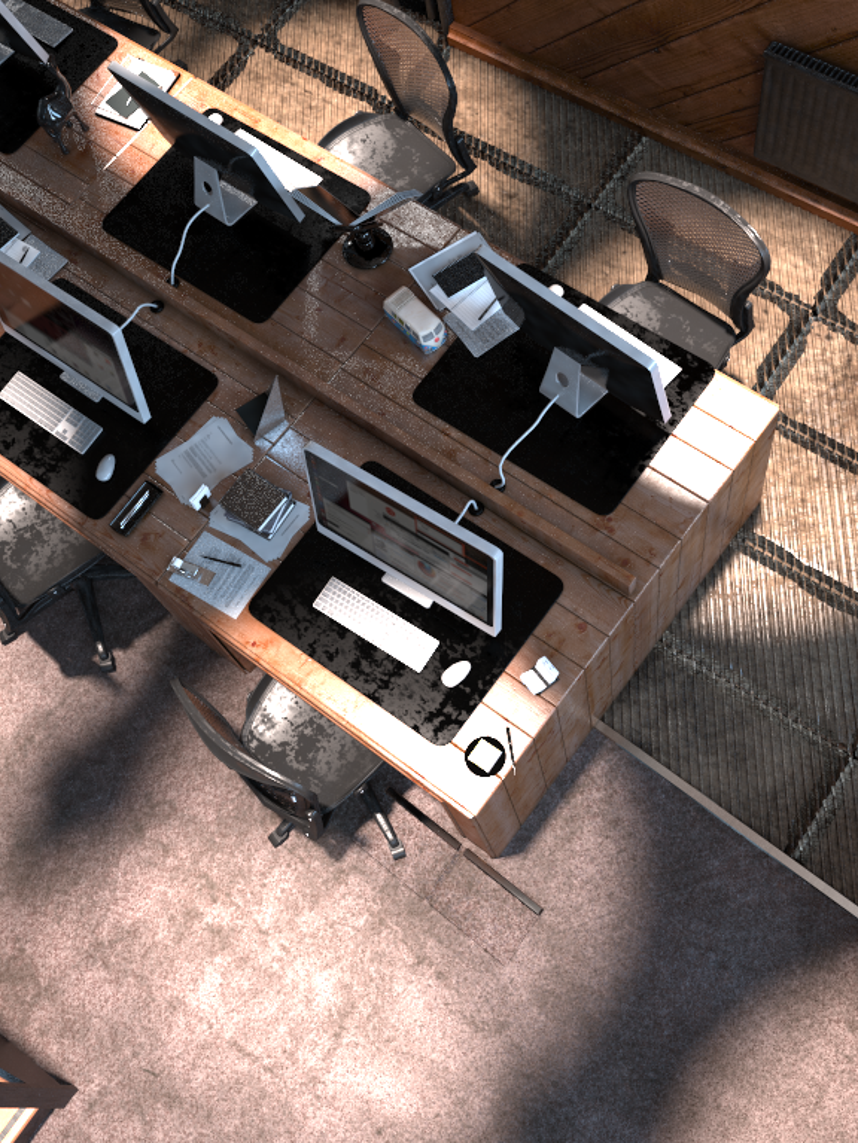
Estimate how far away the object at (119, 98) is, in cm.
531.3
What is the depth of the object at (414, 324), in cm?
472.5
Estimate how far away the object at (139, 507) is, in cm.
460.5
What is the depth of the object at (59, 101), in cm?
514.8
